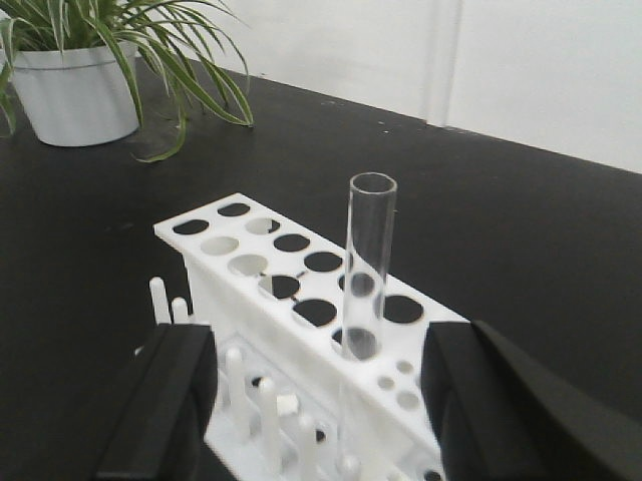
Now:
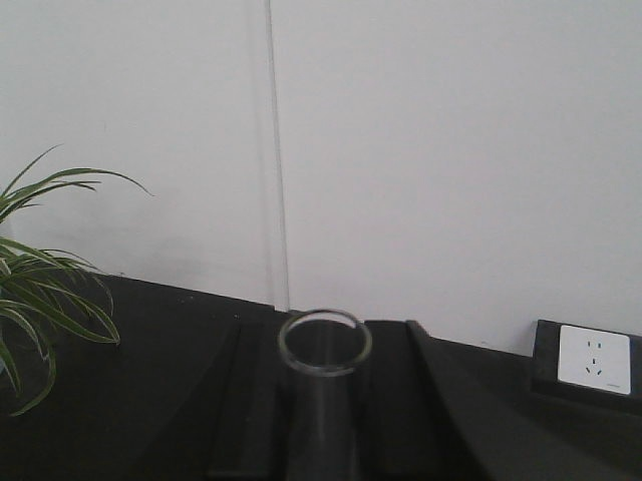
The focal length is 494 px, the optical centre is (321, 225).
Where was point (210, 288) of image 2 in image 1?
[354, 95]
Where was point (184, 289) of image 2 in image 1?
[325, 94]
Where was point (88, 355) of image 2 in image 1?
[220, 131]
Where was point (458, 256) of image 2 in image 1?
out of view
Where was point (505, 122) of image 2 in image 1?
out of view
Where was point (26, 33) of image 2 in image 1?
out of view
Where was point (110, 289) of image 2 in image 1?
[249, 84]
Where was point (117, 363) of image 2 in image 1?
[248, 142]
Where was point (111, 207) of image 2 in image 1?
out of view
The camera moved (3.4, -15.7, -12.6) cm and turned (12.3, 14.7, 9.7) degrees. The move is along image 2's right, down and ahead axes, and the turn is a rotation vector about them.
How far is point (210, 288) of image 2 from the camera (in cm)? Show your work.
In image 1: (354, 95)
Lens distortion: small
Without the rotation = (354, 95) rotated by (-12.3, -14.7, -9.7) degrees = (214, 210)
Disparity in y = 210 - 288 = -78 px
Pixels from centre = 210 - 225 = -15 px
Depth = (focal length * move down - pixels from centre * move ahead) / disparity = (494 * (-15.7) - (-15) * (-12.6)) / (-78) = (-7755.8 - 189) / (-78) = -7944.8 / (-78) = 101.9 cm
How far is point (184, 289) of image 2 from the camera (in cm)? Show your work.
In image 1: (325, 94)
Lens distortion: small
Without the rotation = (325, 94) rotated by (-12.3, -14.7, -9.7) degrees = (184, 212)
Disparity in y = 212 - 289 = -77 px
Pixels from centre = 212 - 225 = -13 px
Depth = (focal length * move down - pixels from centre * move ahead) / disparity = (494 * (-15.7) - (-13) * (-12.6)) / (-77) = (-7755.8 - 163.8) / (-77) = -7919.6 / (-77) = 102.9 cm
